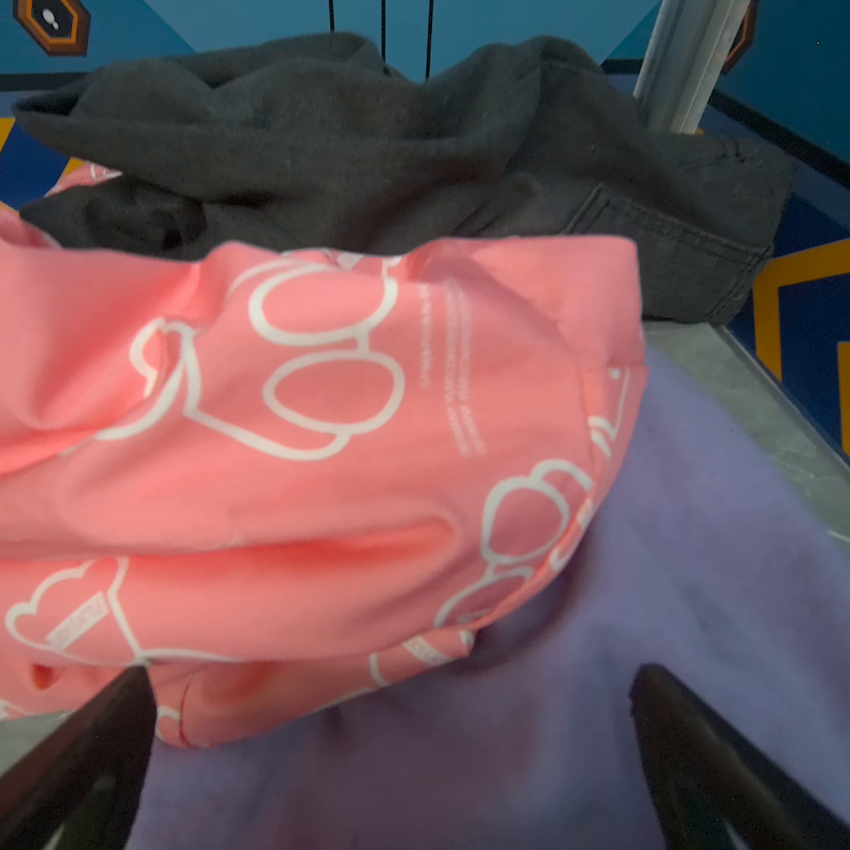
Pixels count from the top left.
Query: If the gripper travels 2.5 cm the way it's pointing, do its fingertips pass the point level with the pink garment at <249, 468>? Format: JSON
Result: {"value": true}
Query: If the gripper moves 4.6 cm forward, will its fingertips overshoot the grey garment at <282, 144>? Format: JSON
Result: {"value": false}
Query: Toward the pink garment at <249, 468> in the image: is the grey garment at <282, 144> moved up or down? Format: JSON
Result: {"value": "down"}
